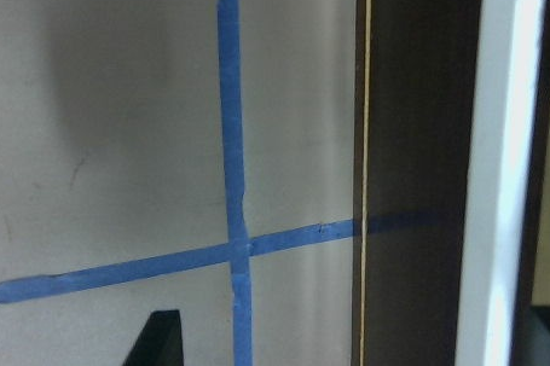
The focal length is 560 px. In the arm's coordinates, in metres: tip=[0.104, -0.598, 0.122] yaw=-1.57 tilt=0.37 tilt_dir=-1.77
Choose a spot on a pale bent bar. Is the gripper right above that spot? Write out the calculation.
Pale bent bar: at (501, 152)
Spot straight below the gripper: (240, 193)
Gap right in the picture ~ 0.026 m
Gap up in the picture ~ 0.053 m
Picture right, in the arm's axes = (cos(yaw), sin(yaw)) = (cos(-1.57), sin(-1.57)) = (0.001, -1.000)
Picture up, in the arm's axes = (-sin(yaw), cos(yaw)) = (1.000, 0.001)
Move = gap right * picture right + gap up * picture up = 0.026 * (0.001, -1.000) + 0.053 * (1.000, 0.001) = (0.053, -0.026) m
Goal = tip + move = (0.104, -0.598) + (0.053, -0.026) = (0.157, -0.624) m
Distance to move = sqrt(0.053**2 + (-0.026)**2) = 0.059 m
Lined up (within 0.02 m)? 0.059 >= 0.02, so no
